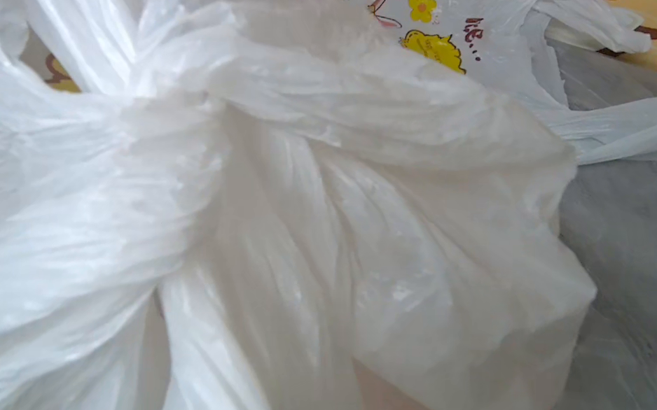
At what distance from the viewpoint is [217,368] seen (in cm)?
8.5

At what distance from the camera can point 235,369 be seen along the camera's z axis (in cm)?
8.5

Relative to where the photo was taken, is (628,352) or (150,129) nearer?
(150,129)

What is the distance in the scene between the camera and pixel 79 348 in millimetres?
87

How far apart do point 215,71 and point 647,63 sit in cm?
62.4

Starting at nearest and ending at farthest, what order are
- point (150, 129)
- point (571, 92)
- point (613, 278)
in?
point (150, 129) < point (613, 278) < point (571, 92)

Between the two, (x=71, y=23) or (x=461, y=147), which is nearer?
(x=71, y=23)

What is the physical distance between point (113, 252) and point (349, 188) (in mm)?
60

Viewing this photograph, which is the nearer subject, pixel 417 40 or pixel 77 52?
pixel 77 52

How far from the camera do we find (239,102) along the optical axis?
0.10 meters

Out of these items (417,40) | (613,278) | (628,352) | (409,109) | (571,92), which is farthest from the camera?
(417,40)

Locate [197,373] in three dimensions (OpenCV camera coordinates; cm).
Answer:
(-2.4, 2.9, 8.4)

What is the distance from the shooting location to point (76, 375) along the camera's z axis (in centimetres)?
9.3

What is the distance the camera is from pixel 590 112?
45.3cm

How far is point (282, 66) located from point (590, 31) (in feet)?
1.80

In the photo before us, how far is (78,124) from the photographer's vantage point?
0.308ft

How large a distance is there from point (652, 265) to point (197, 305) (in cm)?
40.3

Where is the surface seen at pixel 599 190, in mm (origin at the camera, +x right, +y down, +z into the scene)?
(227, -12, 442)

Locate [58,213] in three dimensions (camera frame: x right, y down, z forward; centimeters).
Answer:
(-5.4, 0.2, 8.7)

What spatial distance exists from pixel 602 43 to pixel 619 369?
1.169ft

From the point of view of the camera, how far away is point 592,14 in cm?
53.8

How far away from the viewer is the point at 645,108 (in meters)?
0.44
